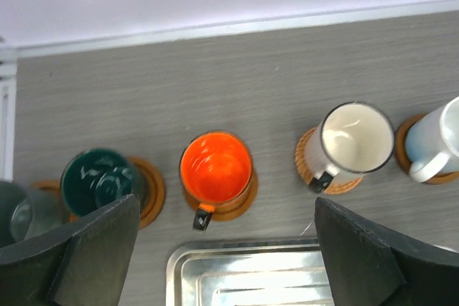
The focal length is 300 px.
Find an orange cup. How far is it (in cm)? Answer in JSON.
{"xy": [216, 171], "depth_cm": 43.0}
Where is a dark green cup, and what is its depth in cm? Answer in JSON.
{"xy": [100, 177], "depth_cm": 40.3}
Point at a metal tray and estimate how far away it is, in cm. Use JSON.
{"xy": [245, 286], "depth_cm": 40.7}
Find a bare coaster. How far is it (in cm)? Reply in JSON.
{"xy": [445, 178], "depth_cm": 42.9}
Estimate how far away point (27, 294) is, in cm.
6.8
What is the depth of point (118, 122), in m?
0.46
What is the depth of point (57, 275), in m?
0.08
